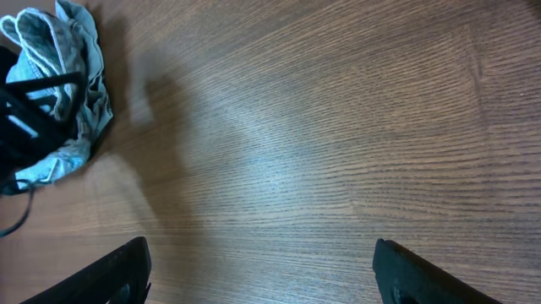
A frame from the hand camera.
[INFO] the spot at (x=313, y=113) farther than the spot at (x=466, y=196) by (millimeters): 50
[INFO] farther from viewpoint the spot at (x=303, y=194) vs the spot at (x=238, y=191): spot at (x=238, y=191)
[INFO] farther of the spot at (x=229, y=236) and the spot at (x=292, y=288): spot at (x=229, y=236)
[INFO] depth to the spot at (x=368, y=81) (millimeters): 175
[INFO] distance from the spot at (x=313, y=113) to the spot at (x=292, y=288) (millimeters): 132
